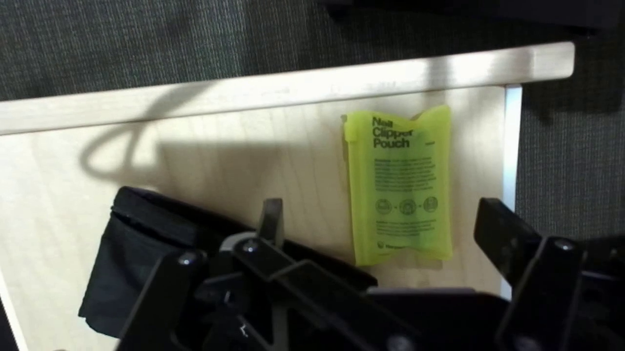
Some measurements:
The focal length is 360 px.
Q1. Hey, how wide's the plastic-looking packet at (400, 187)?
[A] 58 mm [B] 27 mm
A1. A

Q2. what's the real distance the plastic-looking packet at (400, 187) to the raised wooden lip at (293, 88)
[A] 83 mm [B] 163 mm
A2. A

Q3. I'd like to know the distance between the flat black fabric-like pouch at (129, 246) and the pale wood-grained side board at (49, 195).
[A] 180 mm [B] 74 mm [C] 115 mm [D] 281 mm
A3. B

